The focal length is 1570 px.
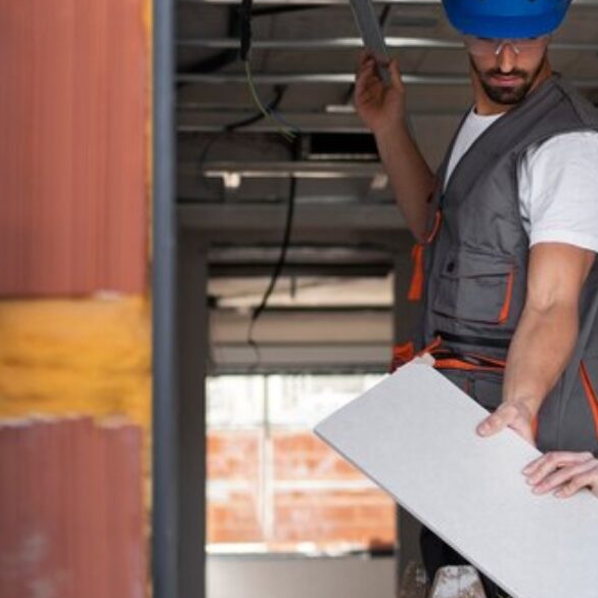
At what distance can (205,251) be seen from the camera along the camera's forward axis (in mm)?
6033

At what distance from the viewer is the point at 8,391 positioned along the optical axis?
3.32 ft

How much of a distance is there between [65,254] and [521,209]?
156cm

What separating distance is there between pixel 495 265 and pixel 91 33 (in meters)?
1.55

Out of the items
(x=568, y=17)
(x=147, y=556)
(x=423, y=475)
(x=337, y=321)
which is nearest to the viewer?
(x=147, y=556)

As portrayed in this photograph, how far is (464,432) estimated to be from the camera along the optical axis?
2.05 meters

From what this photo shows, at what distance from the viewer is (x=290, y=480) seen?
16651mm

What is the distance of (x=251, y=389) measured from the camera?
16.1 m

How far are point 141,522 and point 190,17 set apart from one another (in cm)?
319

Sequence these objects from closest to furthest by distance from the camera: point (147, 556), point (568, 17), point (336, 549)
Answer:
point (147, 556), point (568, 17), point (336, 549)

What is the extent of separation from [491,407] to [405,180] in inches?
25.3

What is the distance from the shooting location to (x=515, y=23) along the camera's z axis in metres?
2.53

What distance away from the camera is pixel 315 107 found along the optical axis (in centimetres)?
529

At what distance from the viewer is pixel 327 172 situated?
530cm

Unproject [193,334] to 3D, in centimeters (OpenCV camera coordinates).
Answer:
(-41, 14, 610)

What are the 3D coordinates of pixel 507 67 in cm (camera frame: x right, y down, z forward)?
(35, -38, 259)

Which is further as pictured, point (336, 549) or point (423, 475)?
point (336, 549)

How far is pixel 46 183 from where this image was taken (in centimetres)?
102

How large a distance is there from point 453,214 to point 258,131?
275 centimetres

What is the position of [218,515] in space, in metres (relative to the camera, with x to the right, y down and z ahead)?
(-0.85, 2.28, 16.59)

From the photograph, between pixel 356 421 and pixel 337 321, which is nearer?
pixel 356 421

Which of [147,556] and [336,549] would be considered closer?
[147,556]

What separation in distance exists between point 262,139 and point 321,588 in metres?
7.80
